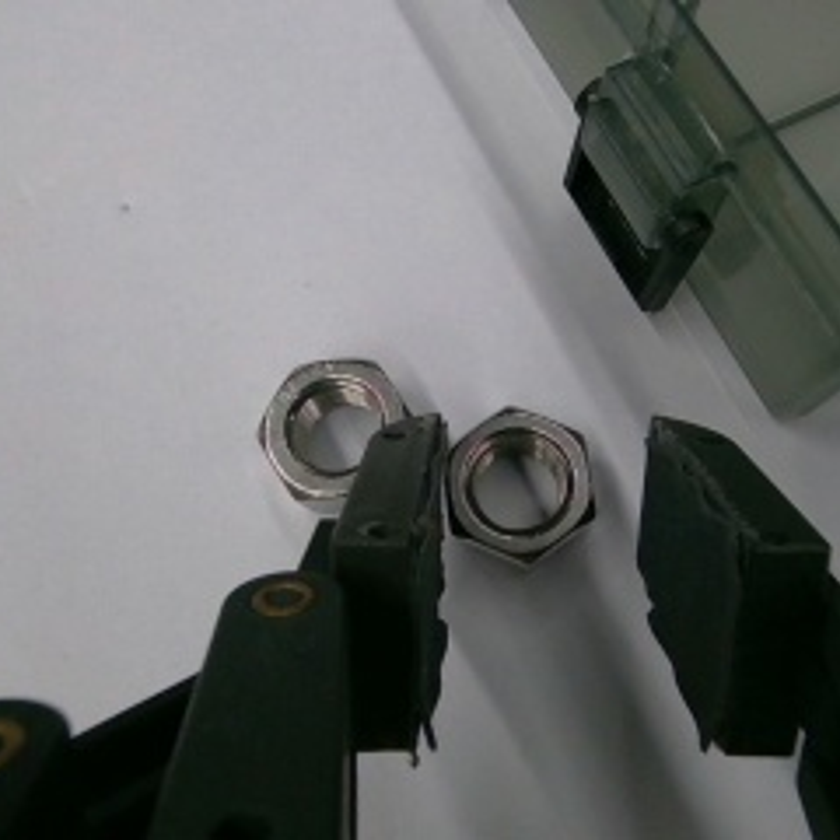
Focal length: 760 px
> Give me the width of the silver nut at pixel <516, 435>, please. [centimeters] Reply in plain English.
The width across the silver nut at pixel <516, 435> works out to 2.2 centimeters.
